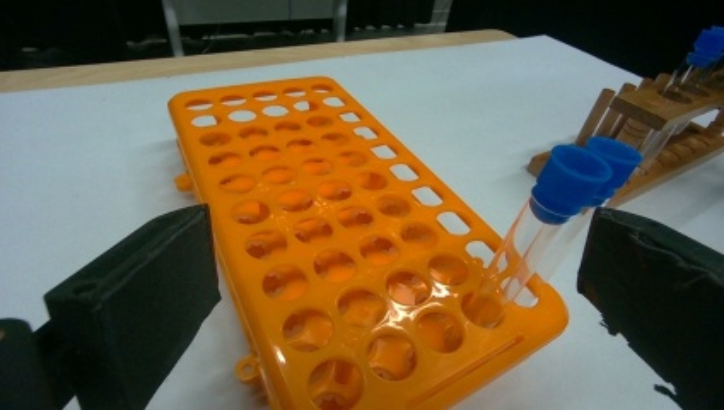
From the viewpoint of this photo, the surface at column 263, row 323 is 5 inches away.
The distance between the camera and the surface at column 357, row 258 comes out to 6 inches.
Of the surface at column 687, row 115 and the surface at column 692, row 316, the one sitting further away is the surface at column 687, row 115.
The distance from the camera to the surface at column 366, row 156 is 9 inches.
The surface at column 325, row 134 lies at roughly 9 inches from the camera.
The estimated depth of the surface at column 142, row 161 from the camera is 11 inches.
Measured point to point, the surface at column 357, row 258 and the surface at column 325, row 134 are 4 inches apart.
